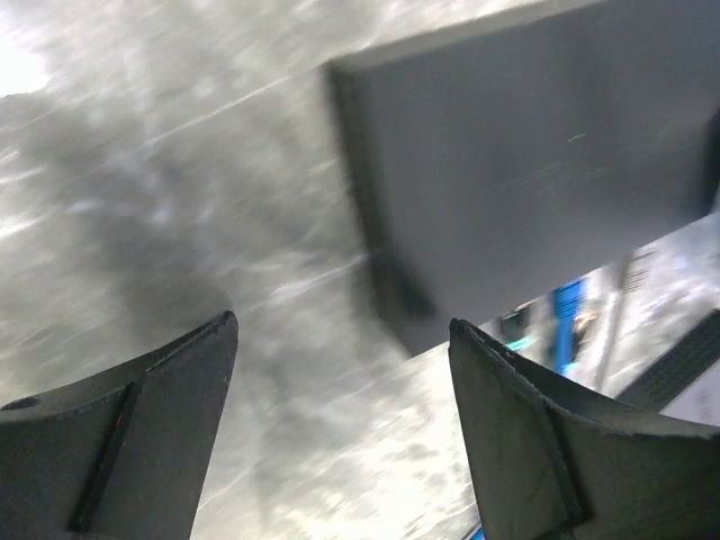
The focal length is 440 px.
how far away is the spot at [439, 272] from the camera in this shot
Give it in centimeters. 14.5
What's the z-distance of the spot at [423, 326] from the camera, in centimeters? 15.6
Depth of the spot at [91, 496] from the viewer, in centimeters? 7.1
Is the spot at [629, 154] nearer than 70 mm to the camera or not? No.
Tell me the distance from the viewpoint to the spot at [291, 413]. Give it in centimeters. 18.6
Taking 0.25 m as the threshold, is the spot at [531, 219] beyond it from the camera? No.
